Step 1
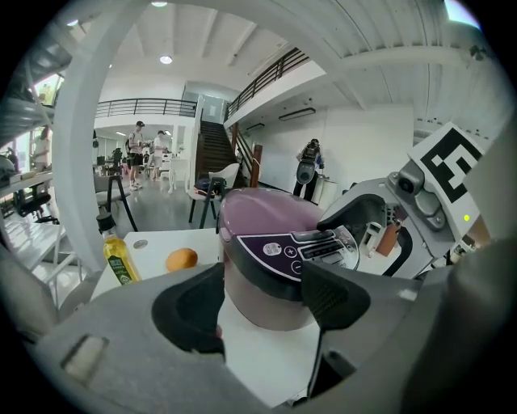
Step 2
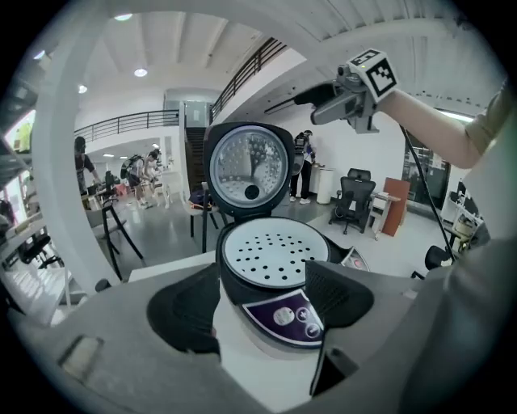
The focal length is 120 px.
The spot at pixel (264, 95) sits 8.3 feet from the camera.
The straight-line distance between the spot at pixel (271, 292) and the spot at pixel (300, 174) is 8.4 feet.
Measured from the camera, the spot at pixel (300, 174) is 8.1 feet away.
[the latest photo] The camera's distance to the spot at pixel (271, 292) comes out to 0.5 feet.
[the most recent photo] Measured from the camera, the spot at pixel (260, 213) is 1.3 feet away.
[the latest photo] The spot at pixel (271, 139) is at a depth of 1.0 feet.
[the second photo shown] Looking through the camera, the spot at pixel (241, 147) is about 1.0 feet away.
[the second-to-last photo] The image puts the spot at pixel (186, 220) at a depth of 4.9 feet.
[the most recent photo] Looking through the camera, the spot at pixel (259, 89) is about 6.4 feet away.
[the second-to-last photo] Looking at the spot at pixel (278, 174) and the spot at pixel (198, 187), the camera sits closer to the spot at pixel (198, 187).
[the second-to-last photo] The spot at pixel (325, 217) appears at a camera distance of 0.5 feet.
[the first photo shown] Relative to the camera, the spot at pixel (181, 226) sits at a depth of 4.5 feet.
